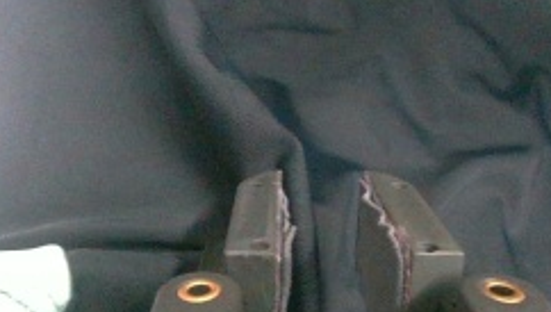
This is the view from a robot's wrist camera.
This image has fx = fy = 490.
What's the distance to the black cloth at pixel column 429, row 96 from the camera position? 19.7 centimeters
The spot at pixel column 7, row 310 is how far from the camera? 9.1 centimeters
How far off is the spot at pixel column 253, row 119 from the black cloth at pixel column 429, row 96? 7.6 centimeters
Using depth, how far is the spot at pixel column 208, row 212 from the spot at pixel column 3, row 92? 8.0 centimeters
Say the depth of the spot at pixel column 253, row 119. 16.5 centimeters
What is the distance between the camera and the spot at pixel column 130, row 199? 15.0 centimeters
